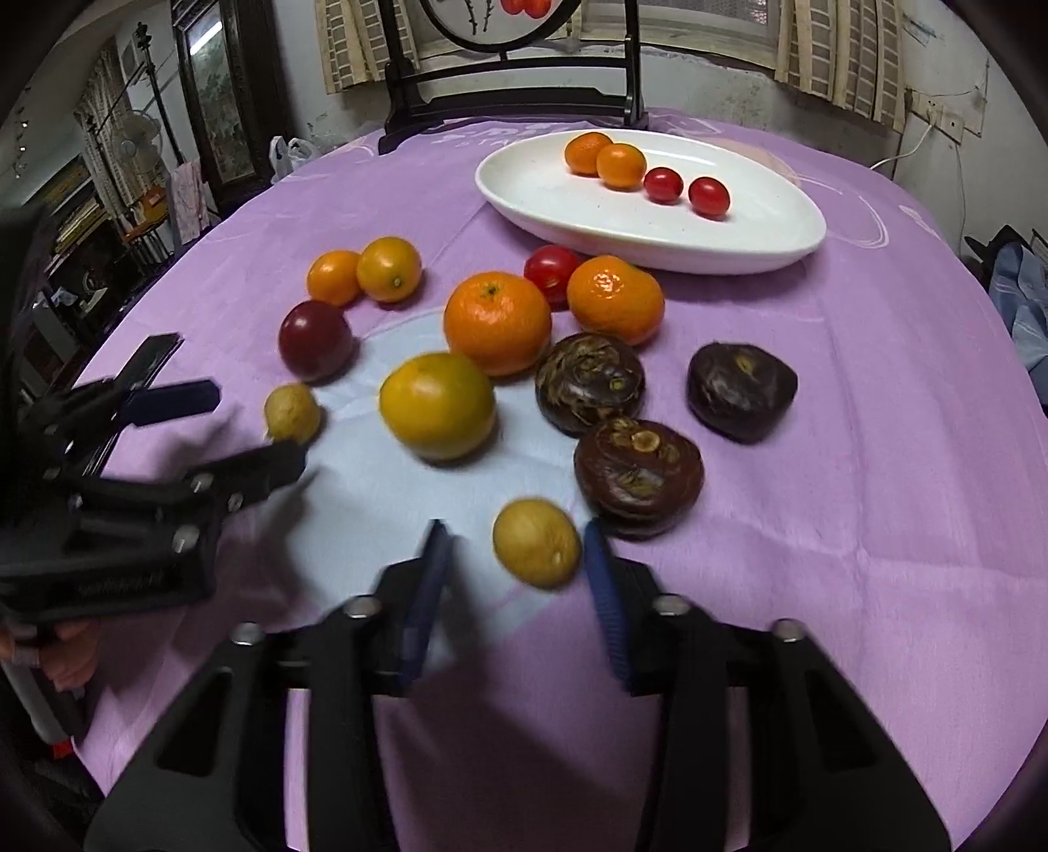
Input: If the photo were rotated 180 degrees, would the red cherry tomato at pixel (711, 199) be to the left or right of the yellow fruit at pixel (438, 400)?
Options: left | right
Output: left
Input: Horizontally speaking, is the red cherry tomato at pixel (711, 199) between the yellow fruit at pixel (438, 400) and the left edge of the image?
Options: no | yes
Output: no
Input: Taking image rows numbered from the top, is the row of the yellow fruit at pixel (438, 400) minus the row of the red cherry tomato at pixel (711, 199) negative or positive?
Options: positive | negative
Output: positive
